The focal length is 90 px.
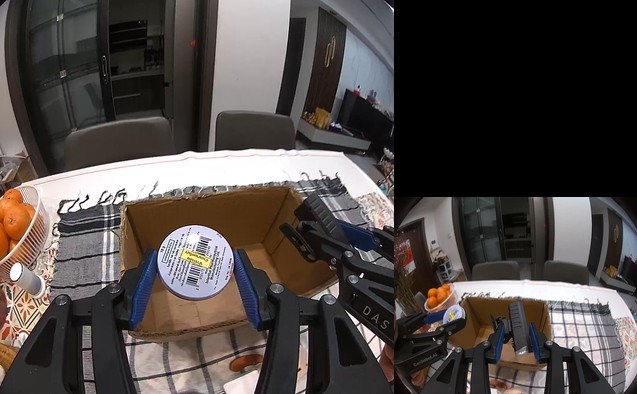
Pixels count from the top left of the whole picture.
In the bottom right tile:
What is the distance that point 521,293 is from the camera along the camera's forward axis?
488 millimetres

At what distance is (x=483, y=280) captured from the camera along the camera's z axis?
25.19 inches

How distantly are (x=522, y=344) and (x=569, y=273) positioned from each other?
0.633 m

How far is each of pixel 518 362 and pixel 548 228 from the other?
1436mm

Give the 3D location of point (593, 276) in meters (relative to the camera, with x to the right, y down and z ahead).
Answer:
(2.345, -0.772, 2.087)

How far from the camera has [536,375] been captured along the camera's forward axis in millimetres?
203

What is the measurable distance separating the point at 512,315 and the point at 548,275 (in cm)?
55.4

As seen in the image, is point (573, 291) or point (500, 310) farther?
point (573, 291)

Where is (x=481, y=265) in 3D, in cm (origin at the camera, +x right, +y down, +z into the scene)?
(-25.5, -25.8, 61.0)

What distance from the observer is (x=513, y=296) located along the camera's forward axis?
47.5 cm

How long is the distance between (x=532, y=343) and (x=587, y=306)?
1.479 ft

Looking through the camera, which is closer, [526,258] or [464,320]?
[464,320]

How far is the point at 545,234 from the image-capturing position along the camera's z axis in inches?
44.11

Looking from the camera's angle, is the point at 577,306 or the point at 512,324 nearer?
the point at 512,324

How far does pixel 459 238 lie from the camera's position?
111.7 cm

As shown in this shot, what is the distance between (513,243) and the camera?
9.081 feet

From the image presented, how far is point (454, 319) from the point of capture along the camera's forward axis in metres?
0.129
